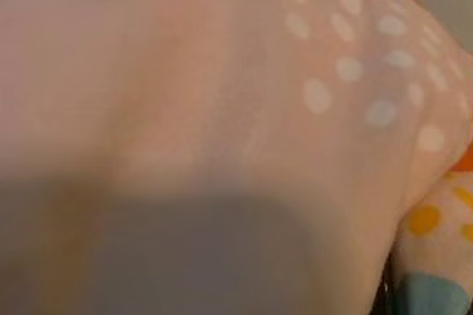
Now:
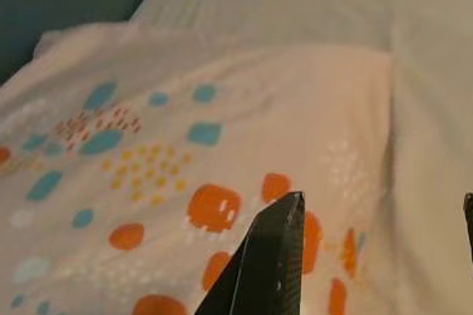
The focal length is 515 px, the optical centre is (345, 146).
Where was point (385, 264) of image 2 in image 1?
out of view
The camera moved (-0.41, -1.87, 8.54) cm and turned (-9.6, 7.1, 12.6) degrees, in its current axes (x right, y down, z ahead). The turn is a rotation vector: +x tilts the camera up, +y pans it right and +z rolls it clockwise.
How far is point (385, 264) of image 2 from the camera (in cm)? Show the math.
In image 1: out of view, so can't triangulate
Estimated depth ≈ 44.9 cm
